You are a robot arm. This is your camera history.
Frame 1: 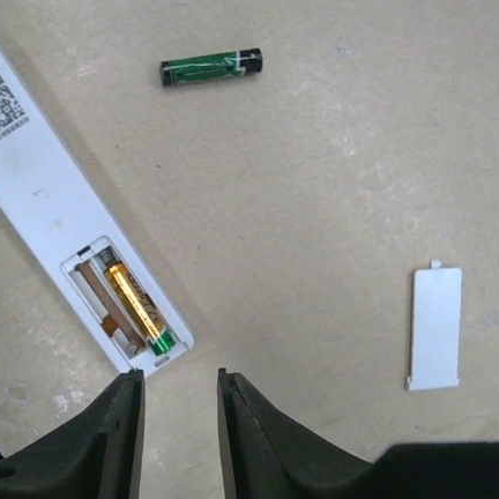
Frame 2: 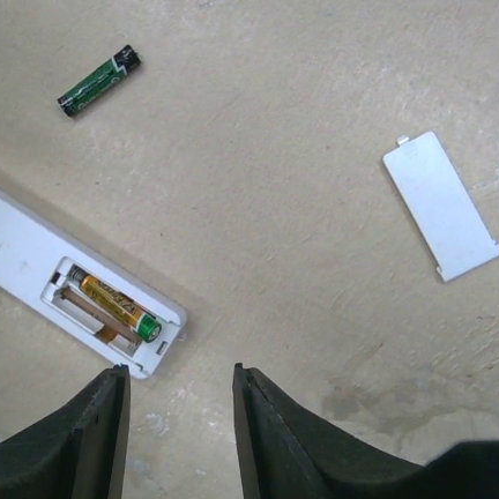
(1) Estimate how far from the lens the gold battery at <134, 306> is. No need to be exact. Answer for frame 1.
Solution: 208 mm, roughly.
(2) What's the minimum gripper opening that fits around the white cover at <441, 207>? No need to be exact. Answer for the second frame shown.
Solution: Roughly 25 mm.
